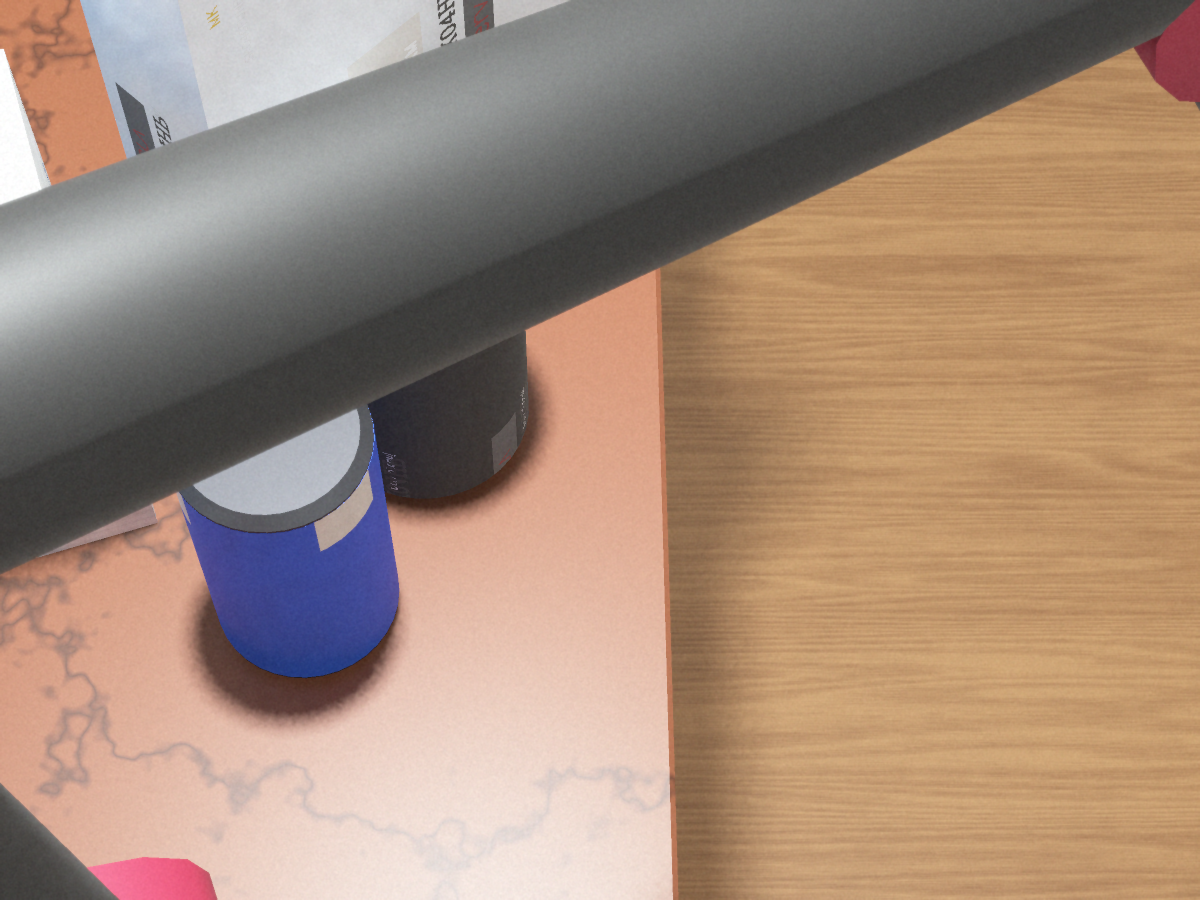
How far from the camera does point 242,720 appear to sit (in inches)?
30.81

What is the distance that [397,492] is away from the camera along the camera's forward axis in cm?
81.8

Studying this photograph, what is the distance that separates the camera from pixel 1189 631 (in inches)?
62.89

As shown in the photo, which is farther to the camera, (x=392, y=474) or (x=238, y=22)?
(x=392, y=474)

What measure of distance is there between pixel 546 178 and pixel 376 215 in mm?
38

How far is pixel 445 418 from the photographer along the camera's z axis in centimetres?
77.1

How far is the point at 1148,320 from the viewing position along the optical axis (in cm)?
172.7

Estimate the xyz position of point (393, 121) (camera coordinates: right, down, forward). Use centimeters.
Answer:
(-3.7, -5.9, 39.8)

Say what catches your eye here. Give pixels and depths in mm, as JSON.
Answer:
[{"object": "can", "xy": [300, 550], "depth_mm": 701}]

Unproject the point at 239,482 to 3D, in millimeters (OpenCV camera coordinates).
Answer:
(-113, 10, 691)

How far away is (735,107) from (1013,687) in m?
1.192

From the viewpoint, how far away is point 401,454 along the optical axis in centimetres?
79.1

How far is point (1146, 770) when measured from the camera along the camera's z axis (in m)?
1.545

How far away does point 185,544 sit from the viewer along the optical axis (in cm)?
81.6

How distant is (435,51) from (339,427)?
292 mm

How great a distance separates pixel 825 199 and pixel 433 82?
1.396 meters

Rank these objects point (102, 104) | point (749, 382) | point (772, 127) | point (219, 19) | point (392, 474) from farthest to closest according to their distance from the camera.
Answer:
1. point (749, 382)
2. point (102, 104)
3. point (392, 474)
4. point (219, 19)
5. point (772, 127)

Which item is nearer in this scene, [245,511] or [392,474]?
[245,511]
